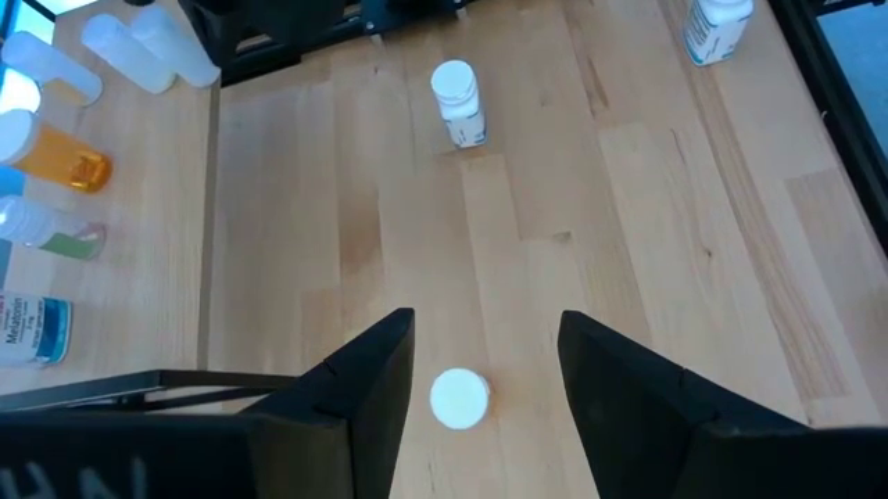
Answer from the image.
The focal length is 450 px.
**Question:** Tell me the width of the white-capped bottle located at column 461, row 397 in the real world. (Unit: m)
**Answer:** 0.047 m.

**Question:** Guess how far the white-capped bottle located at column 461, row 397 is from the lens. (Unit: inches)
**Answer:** 13.5 in.

